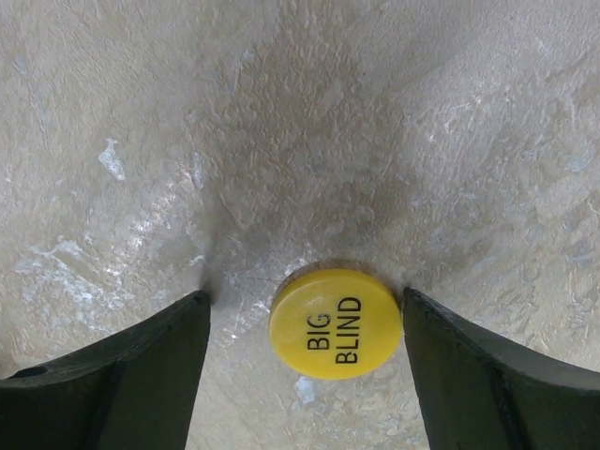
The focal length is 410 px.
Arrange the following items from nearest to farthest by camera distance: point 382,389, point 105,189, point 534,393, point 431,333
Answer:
point 534,393 → point 431,333 → point 105,189 → point 382,389

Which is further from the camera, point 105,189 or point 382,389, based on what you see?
point 382,389

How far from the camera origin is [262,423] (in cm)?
18.3

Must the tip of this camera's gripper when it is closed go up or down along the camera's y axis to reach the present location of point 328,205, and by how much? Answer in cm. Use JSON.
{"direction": "up", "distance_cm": 3.4}

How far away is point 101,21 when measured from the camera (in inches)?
4.34

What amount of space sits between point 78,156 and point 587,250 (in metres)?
0.173

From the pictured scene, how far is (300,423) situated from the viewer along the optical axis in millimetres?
183

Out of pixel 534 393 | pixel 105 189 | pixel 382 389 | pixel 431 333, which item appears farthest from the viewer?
pixel 382 389

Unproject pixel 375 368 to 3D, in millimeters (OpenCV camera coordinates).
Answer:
(31, 60, 167)

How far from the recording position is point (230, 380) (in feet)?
0.560

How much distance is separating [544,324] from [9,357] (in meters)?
0.215

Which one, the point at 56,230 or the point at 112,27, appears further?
the point at 56,230

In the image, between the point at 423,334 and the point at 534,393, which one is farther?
the point at 423,334

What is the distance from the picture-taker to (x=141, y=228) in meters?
0.139

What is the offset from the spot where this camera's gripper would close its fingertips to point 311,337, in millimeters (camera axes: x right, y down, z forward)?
(3, 14, 4)

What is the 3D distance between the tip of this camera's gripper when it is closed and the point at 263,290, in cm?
1.6

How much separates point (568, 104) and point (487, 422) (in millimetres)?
95

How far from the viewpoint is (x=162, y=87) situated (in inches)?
4.63

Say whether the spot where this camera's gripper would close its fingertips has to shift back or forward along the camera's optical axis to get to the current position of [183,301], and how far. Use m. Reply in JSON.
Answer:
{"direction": "back", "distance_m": 0.020}

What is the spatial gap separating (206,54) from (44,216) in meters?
0.078

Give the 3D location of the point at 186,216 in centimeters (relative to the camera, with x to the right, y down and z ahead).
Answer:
(-3.8, -0.3, 13.6)

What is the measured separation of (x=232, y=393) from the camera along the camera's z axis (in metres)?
0.174

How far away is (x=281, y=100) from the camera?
4.68 inches

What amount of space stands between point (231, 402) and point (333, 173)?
0.371 feet

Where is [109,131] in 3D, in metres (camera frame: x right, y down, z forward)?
(-0.057, -0.028, 0.124)

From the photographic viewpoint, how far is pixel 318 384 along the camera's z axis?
0.171 meters

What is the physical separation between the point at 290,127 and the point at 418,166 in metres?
0.042
